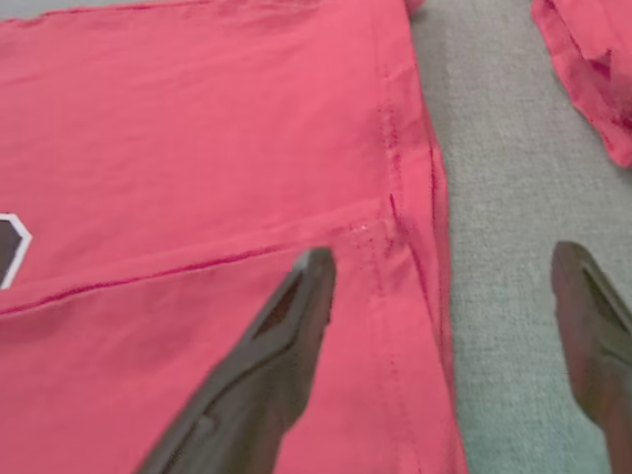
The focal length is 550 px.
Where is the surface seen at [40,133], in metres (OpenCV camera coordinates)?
(-0.108, -0.042, 0.243)

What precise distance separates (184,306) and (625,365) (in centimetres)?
12.7

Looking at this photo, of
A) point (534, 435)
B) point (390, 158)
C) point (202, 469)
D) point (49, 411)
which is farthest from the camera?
point (390, 158)

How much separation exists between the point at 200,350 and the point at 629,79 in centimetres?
15.4

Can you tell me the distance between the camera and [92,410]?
0.158m

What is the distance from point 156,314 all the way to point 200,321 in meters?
0.013

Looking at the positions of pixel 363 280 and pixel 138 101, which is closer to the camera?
pixel 363 280

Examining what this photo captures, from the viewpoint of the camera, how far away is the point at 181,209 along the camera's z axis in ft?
0.658

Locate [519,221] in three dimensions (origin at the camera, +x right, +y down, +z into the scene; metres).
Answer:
(0.067, -0.005, 0.172)

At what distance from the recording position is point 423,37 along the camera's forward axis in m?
0.245

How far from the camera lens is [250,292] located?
17.0 centimetres

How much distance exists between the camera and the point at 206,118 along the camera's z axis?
22.8 centimetres

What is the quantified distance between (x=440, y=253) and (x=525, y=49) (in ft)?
0.387

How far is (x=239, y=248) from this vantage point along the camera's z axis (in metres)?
0.177

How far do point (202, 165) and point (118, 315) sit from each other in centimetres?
6.4

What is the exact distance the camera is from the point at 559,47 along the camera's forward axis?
0.215 m

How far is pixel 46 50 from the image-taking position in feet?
0.927

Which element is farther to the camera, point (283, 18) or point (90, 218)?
point (283, 18)

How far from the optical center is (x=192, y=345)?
16.5 cm

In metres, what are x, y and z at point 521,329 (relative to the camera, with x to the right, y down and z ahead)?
(0.059, 0.027, 0.151)

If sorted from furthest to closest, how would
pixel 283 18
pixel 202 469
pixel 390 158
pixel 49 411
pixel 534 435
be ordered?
pixel 283 18
pixel 390 158
pixel 49 411
pixel 534 435
pixel 202 469

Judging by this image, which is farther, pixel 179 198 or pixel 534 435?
pixel 179 198

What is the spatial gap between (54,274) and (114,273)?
2.5 centimetres
